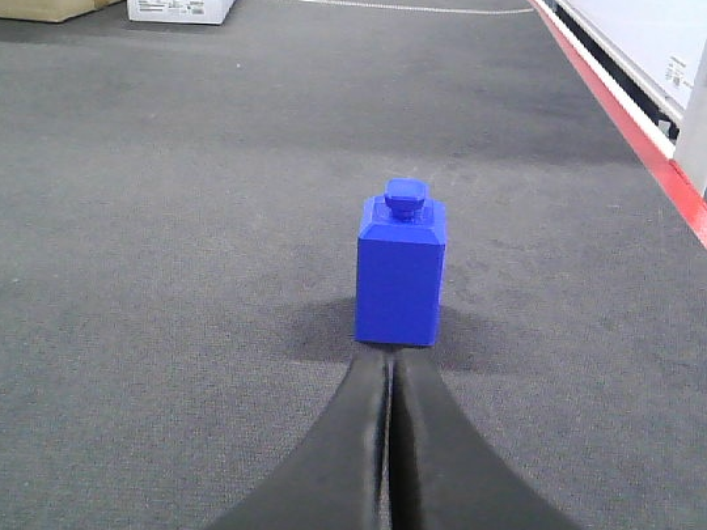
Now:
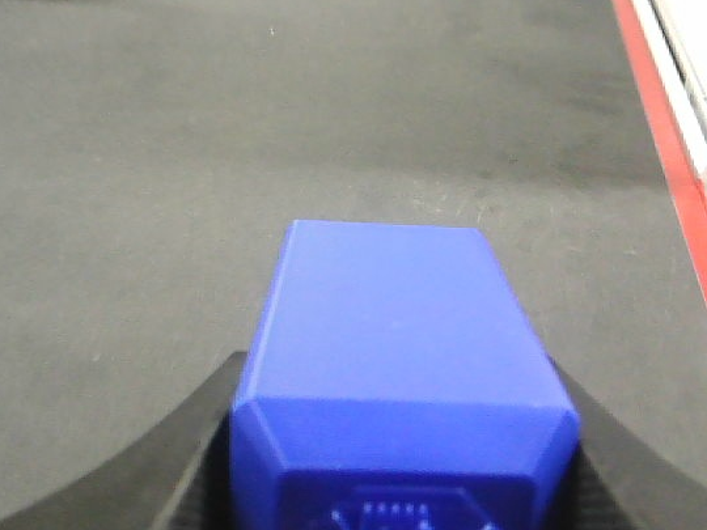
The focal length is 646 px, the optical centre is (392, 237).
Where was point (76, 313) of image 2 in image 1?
[2, 245]
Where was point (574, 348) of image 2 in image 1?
[567, 274]
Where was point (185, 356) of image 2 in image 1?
[126, 279]
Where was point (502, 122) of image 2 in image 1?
[469, 122]
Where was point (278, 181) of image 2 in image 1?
[240, 156]
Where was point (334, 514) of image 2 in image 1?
out of view
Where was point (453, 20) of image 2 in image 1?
[416, 63]
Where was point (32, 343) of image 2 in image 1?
out of view
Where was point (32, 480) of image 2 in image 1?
out of view
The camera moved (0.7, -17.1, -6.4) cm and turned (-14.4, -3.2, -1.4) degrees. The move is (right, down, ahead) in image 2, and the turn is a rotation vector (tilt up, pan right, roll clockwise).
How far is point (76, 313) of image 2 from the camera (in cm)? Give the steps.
Same point in image 1: (2, 245)
Lens distortion: small
Without the rotation = (2, 245) rotated by (14.4, 3.2, 1.4) degrees = (41, 73)
Parallax in y = 73 − 313 = -240 px
Pixels from centre = 73 − 237 = -164 px
Depth = (focal length × move down − pixels from centre × move ahead) / parallax = (646 × (-17.1) − (-164) × (-6.4)) / (-240) = (-11046.6 − 1049.6) / (-240) = -12096.2 / (-240) = 50.4 cm
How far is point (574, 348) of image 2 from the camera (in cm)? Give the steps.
Same point in image 1: (567, 274)
Lens distortion: small
Without the rotation = (567, 274) rotated by (14.4, 3.2, 1.4) degrees = (611, 114)
Parallax in y = 114 − 348 = -234 px
Pixels from centre = 114 − 237 = -123 px
Depth = (focal length × move down − pixels from centre × move ahead) / parallax = (646 × (-17.1) − (-123) × (-6.4)) / (-234) = (-11046.6 − 787.2) / (-234) = -11833.8 / (-234) = 50.6 cm
